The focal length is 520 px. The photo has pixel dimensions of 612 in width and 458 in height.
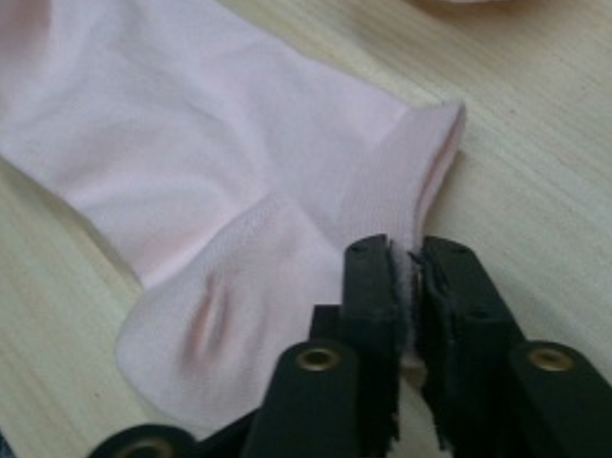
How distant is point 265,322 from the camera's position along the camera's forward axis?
0.343 feet

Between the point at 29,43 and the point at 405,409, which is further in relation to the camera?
the point at 29,43

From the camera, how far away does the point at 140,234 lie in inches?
5.02

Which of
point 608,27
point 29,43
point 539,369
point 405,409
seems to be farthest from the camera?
point 29,43

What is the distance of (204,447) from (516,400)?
39mm

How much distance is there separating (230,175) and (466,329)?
7.6cm

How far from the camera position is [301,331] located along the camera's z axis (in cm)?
10.1

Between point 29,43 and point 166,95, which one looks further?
point 29,43

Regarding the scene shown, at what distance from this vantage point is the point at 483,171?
0.413 ft

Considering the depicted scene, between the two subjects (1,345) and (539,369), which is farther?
(1,345)

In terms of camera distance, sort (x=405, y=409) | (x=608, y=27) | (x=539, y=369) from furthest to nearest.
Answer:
(x=608, y=27)
(x=405, y=409)
(x=539, y=369)

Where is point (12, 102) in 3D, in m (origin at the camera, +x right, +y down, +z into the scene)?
(-0.085, -0.037, 0.161)

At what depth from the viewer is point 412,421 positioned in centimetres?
10.7

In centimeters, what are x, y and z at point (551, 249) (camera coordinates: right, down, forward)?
(5.8, 0.5, 11.5)

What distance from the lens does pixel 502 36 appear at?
138mm

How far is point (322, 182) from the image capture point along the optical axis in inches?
4.68

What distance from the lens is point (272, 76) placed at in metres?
0.146

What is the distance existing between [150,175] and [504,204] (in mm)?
89

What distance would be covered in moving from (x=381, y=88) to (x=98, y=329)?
0.099 m

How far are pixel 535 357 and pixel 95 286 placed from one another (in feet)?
0.384

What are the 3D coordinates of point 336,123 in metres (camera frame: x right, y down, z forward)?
(0.008, -0.026, 0.127)

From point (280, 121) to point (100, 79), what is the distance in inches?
2.28

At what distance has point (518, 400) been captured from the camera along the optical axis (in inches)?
2.42
